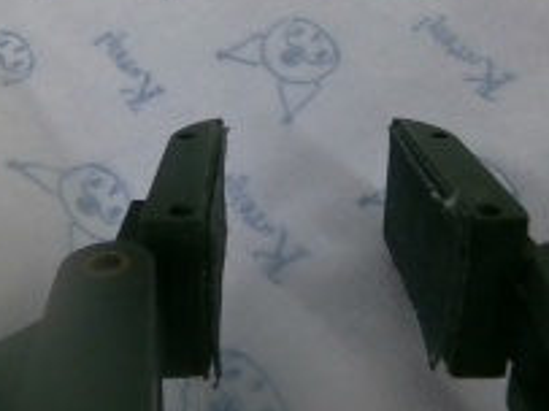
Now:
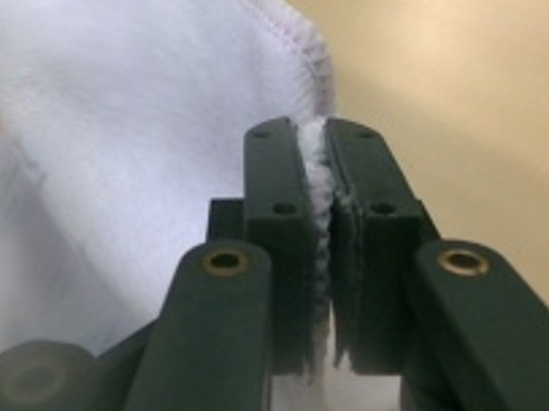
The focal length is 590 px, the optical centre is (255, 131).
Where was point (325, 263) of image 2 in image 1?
on the gripper
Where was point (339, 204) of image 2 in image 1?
on the gripper
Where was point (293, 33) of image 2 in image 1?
moved
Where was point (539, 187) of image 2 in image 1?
out of view
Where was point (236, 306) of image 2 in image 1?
on the gripper
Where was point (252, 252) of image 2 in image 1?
on the gripper
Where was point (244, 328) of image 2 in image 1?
on the gripper
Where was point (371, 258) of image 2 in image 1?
on the gripper
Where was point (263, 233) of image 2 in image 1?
on the gripper
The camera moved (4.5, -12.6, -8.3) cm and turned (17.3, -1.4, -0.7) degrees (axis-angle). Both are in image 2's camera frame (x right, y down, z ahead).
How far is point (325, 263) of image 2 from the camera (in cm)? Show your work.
Same point in image 1: it moves with the camera, so can't triangulate
Depth by eye ~ 8.5 cm
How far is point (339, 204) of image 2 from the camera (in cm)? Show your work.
Same point in image 1: it moves with the camera, so can't triangulate
Depth by eye ~ 8.4 cm
